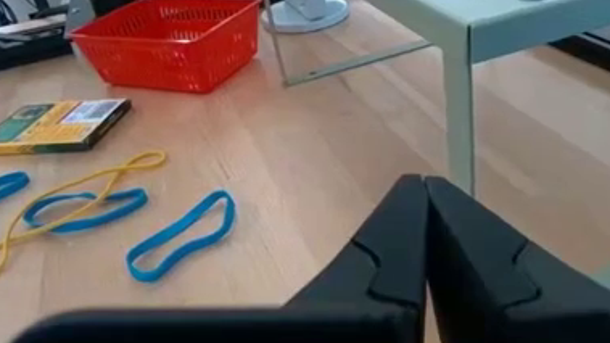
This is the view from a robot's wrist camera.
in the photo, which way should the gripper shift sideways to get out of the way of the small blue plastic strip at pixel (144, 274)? right
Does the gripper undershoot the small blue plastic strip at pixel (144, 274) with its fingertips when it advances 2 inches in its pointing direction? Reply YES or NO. YES
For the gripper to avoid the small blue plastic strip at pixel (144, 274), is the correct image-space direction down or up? up
